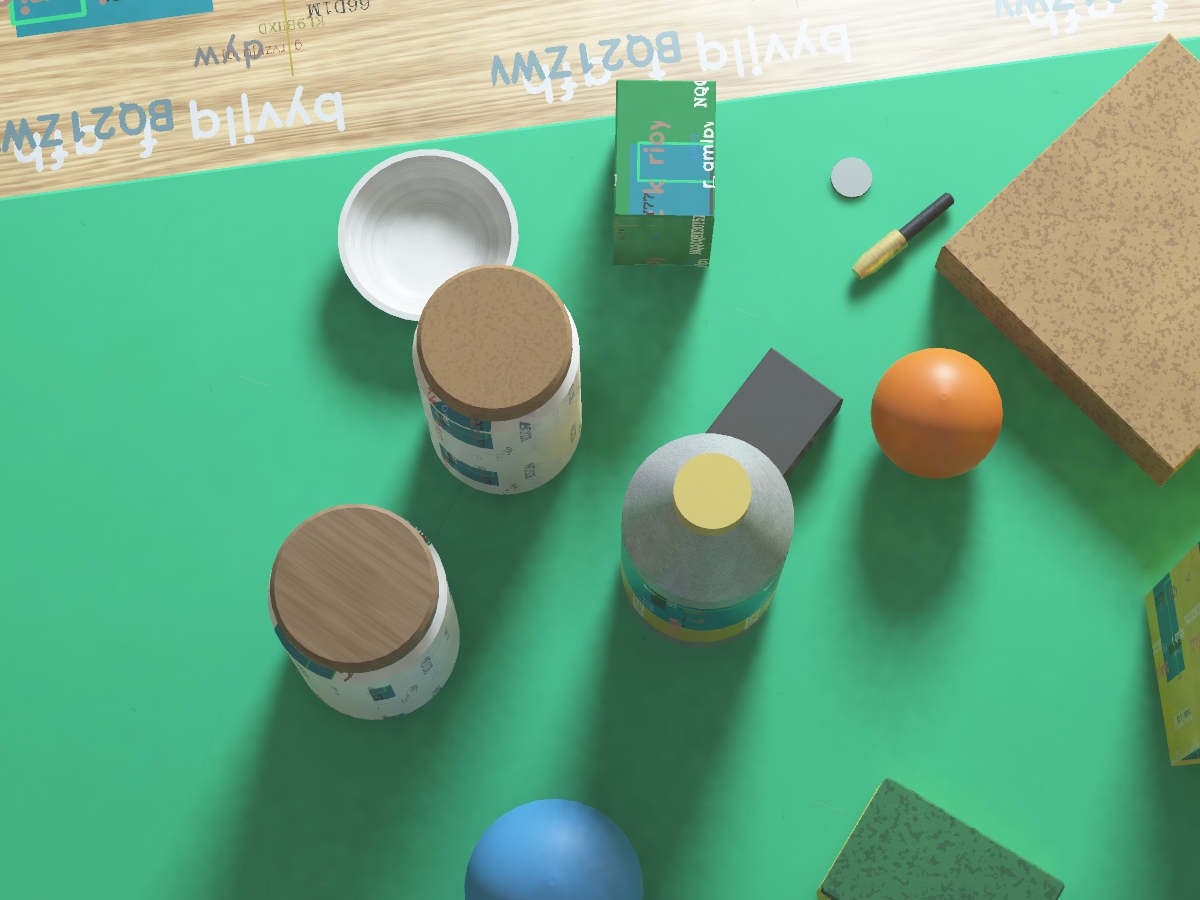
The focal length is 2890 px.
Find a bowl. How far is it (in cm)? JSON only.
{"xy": [423, 227], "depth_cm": 129.7}
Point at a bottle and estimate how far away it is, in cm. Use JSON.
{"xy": [704, 539], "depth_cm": 112.7}
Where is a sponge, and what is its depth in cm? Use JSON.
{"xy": [928, 857], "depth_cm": 120.5}
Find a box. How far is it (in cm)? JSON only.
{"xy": [1106, 261], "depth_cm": 126.4}
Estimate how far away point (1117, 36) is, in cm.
205.9
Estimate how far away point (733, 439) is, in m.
1.164
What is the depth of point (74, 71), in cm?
205.5
